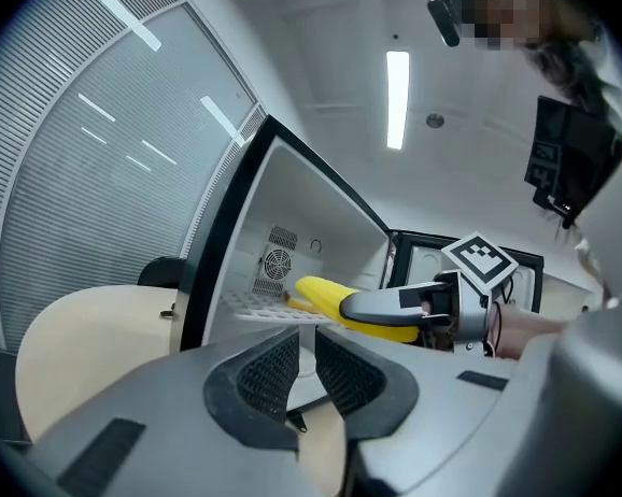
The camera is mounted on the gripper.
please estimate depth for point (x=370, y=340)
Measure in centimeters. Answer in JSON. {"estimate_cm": 8.3}
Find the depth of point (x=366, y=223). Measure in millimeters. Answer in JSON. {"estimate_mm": 351}
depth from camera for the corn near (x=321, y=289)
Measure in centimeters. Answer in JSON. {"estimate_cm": 19.4}
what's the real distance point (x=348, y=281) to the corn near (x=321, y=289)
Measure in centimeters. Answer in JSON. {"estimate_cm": 28.3}
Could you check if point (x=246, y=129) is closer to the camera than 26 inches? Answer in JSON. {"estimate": false}
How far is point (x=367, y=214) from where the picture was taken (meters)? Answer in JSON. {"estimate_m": 0.328}
